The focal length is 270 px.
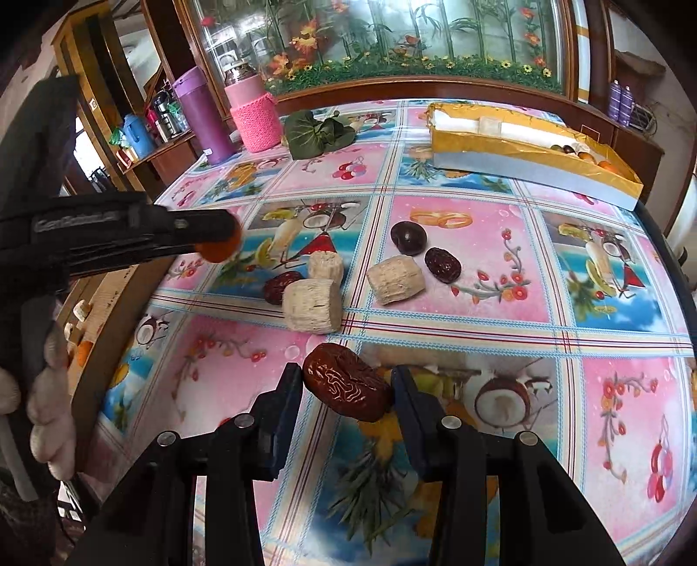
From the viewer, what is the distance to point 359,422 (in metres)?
0.132

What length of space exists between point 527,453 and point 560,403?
8.8 cm

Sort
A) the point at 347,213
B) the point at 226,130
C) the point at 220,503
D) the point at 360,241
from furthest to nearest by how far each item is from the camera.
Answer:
the point at 226,130 > the point at 347,213 > the point at 360,241 > the point at 220,503

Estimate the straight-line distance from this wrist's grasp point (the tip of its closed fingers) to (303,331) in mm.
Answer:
47

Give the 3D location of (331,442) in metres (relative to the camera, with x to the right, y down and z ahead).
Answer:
(-0.007, 0.075, 0.127)

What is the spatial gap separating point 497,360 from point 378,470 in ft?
0.294

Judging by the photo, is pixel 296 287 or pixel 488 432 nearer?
pixel 488 432

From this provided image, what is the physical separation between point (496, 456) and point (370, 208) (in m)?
0.220

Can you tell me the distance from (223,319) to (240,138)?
1.793 feet

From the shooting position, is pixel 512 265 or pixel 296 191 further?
pixel 296 191

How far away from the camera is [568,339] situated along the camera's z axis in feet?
0.415

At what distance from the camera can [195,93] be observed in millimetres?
331

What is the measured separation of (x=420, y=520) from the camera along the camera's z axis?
0.302ft

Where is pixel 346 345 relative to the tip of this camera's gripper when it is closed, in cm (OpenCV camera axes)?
(0.0, -0.9, 3.2)

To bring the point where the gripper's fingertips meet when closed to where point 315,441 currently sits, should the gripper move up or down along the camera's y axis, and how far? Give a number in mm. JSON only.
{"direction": "down", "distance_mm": 39}

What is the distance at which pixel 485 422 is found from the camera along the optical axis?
0.379 feet

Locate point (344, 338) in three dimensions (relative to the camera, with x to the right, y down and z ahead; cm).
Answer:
(0.0, 2.4, 16.4)

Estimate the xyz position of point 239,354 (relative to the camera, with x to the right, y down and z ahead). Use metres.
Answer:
(-0.073, 0.037, 0.173)

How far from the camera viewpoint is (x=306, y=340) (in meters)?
0.169

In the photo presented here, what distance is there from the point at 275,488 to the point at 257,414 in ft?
0.241

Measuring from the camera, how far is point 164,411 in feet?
0.505

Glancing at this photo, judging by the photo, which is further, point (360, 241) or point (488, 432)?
point (360, 241)

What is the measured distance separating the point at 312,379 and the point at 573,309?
17.8 cm

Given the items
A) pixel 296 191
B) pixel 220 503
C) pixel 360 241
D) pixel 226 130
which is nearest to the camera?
pixel 220 503

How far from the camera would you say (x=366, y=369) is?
114 mm

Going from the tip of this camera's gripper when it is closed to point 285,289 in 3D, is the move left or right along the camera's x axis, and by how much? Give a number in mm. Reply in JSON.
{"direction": "left", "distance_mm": 38}

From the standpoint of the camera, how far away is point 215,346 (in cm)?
18.0
